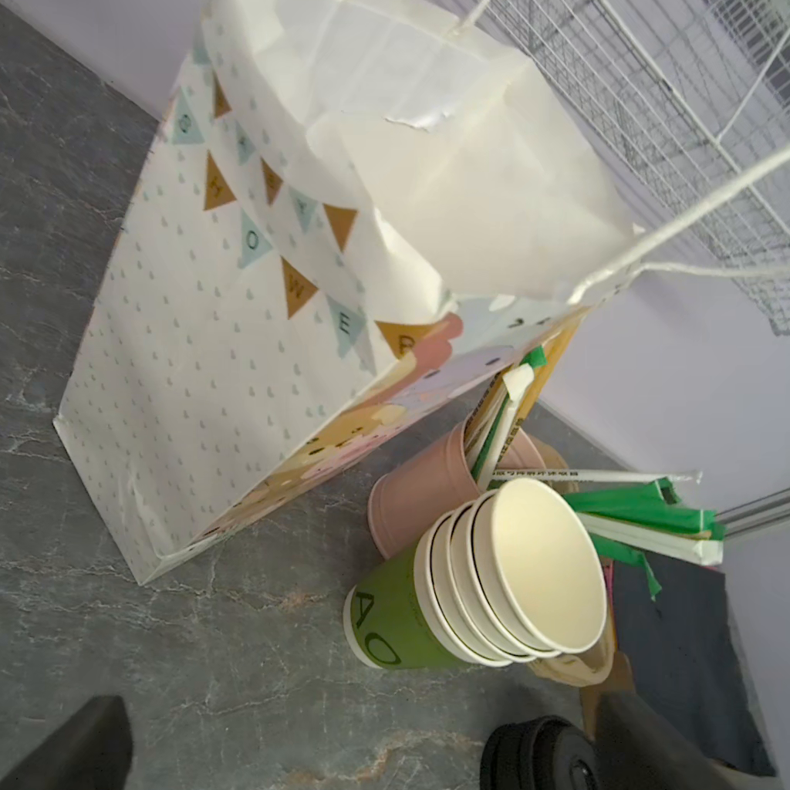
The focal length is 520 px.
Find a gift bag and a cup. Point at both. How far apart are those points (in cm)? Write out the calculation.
Gift bag: pixel (379, 220), depth ≈ 12.2 cm
Cup: pixel (538, 567), depth ≈ 29.9 cm
Gap in the image plane ≈ 15.8 cm
Depth gap = 29.9 - 12.2 = 17.7 cm
Total distance = √(gap in the image plane² + depth gap²) = √(15.8² + 17.7²) = 23.7 cm
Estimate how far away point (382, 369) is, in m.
0.143
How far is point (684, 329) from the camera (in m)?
0.631
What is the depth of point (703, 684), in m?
0.519
